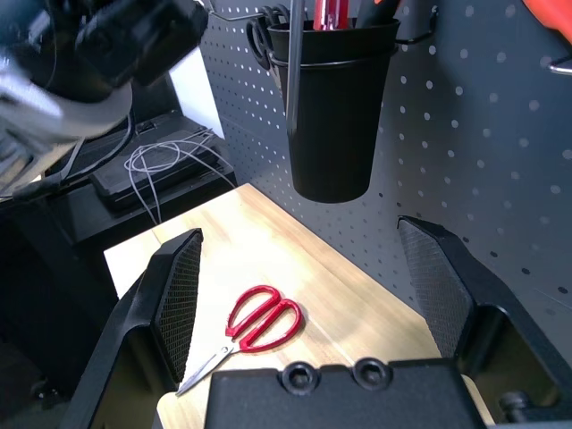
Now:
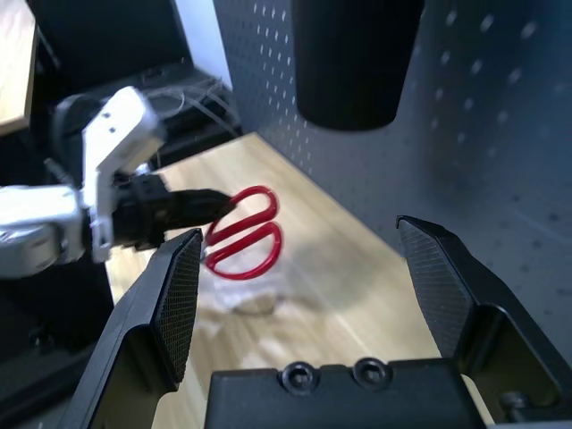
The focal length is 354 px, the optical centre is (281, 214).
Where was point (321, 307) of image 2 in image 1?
[317, 336]
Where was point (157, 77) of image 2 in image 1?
[150, 130]
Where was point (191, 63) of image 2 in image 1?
[181, 115]
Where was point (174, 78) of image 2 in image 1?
[167, 131]
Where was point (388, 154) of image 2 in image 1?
[366, 204]
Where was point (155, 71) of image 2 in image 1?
[147, 124]
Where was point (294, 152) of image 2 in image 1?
[286, 201]
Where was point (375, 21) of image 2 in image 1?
[344, 130]
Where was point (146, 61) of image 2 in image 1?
[138, 115]
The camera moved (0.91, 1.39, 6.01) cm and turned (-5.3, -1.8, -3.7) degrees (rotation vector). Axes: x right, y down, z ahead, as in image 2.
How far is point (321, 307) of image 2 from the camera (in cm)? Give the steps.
Same point in image 1: (317, 336)
Lens distortion: small
Corrected for the turn = (317, 336) rotated by (5.3, 1.8, 3.7) degrees = (320, 303)
Shift in y = 303 - 307 = -4 px, too small to triangulate
Depth by eye ≈ 33.0 cm
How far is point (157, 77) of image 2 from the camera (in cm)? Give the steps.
Same point in image 1: (150, 130)
Lens distortion: small
Corrected for the turn = (150, 130) rotated by (5.3, 1.8, 3.7) degrees = (166, 88)
Shift in y = 88 - 77 = 11 px
Pixels from centre = 88 - 214 = -126 px
Depth = (focal length · move down - pixels from centre · move ahead) / shift = (354 · 1.39 - (-126) · 6.01) / 11 = (492.06 - (-757.26)) / 11 = 1249.32 / 11 = 113.6 cm
